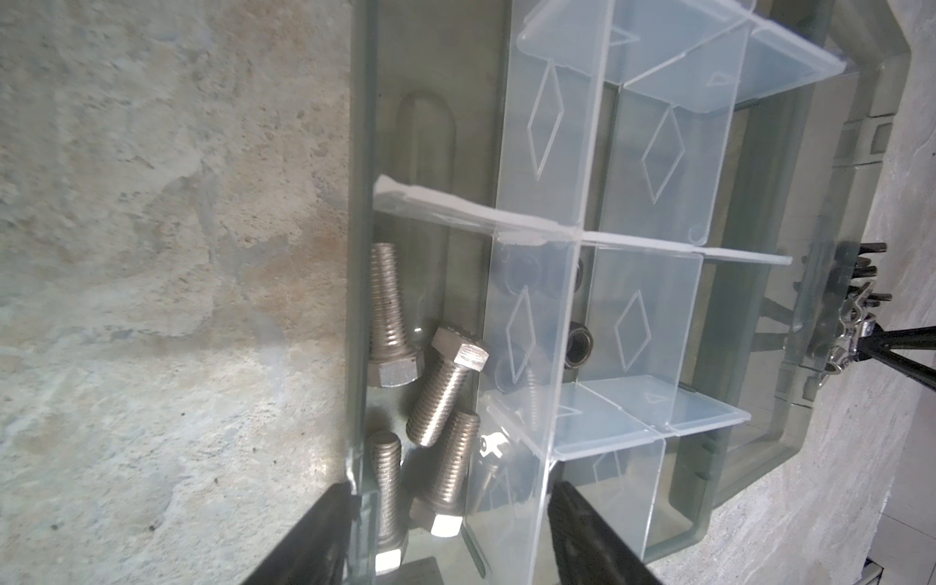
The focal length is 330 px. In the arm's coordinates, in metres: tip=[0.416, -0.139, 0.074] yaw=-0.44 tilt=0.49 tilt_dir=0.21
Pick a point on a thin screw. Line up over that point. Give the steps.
Thin screw: at (385, 441)
Spot straight below the gripper: (401, 404)
Gap right in the image ≈ -0.010 m
Gap up in the image ≈ -0.009 m
Image right, in the arm's axes = (cos(yaw), sin(yaw)) = (cos(-0.44), sin(-0.44)) = (0.905, -0.426)
Image up, in the arm's axes = (-sin(yaw), cos(yaw)) = (0.426, 0.905)
Move = gap right × image right + gap up × image up = -0.010 × (0.905, -0.426) + (-0.009) × (0.426, 0.905) = (-0.013, -0.004) m
Target = tip + move = (0.416, -0.139) + (-0.013, -0.004) = (0.403, -0.143) m
Length of the move = √((-0.013)² + (-0.004)²) = 0.014 m
Lined up before the move (within 0.02 m)? 0.014 < 0.02, so yes
